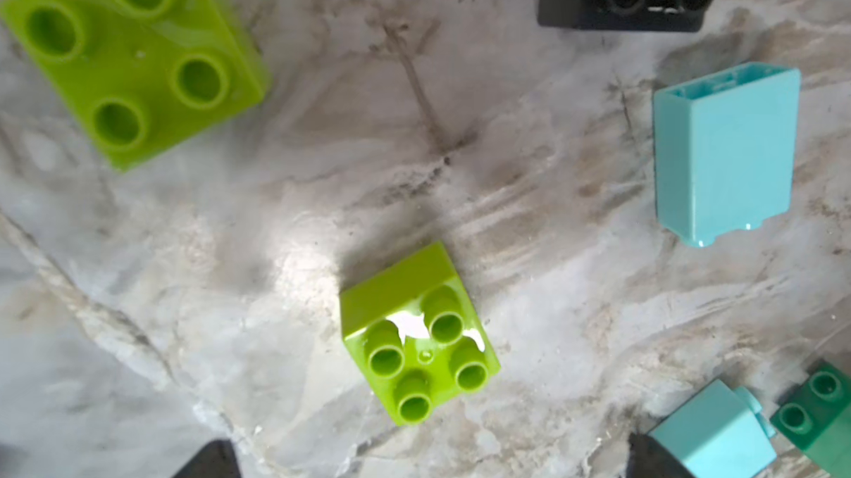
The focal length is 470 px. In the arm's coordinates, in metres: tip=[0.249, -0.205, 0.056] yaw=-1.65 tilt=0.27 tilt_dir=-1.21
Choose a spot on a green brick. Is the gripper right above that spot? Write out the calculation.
Green brick: pixel (835, 420)
Spot straight below the gripper: (408, 377)
Gap right in the picture ≈ 0.160 m
Gap up in the picture ≈ -0.055 m
Picture right, in the arm's axes = (cos(yaw), sin(yaw)) = (cos(-1.65), sin(-1.65)) = (-0.079, -0.997)
Picture up, in the arm's axes = (-sin(yaw), cos(yaw)) = (0.997, -0.079)
Move = gap right * picture right + gap up * picture up = 0.160 * (-0.079, -0.997) + (-0.055) * (0.997, -0.079) = (-0.067, -0.155) m
Goal = tip + move = (0.249, -0.205) + (-0.067, -0.155) = (0.182, -0.360) m
Distance to move = sqrt((-0.067)^2 + (-0.155)^2) = 0.169 m
Lined up (within 0.02 m)? 0.169 >= 0.02, so no
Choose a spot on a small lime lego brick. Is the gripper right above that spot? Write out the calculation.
Small lime lego brick: pixel (126, 24)
Spot straight below the gripper: (408, 377)
Gap right in the picture ≈ -0.047 m
Gap up in the picture ≈ 0.078 m
Picture right, in the arm's axes = (cos(yaw), sin(yaw)) = (cos(-1.65), sin(-1.65)) = (-0.079, -0.997)
Picture up, in the arm's axes = (-sin(yaw), cos(yaw)) = (0.997, -0.079)
Move = gap right * picture right + gap up * picture up = -0.047 * (-0.079, -0.997) + 0.078 * (0.997, -0.079) = (0.081, 0.041) m
Goal = tip + move = (0.249, -0.205) + (0.081, 0.041) = (0.330, -0.164) m
Distance to move = sqrt(0.081^2 + 0.041^2) = 0.091 m
Lined up (within 0.02 m)? 0.091 >= 0.02, so no
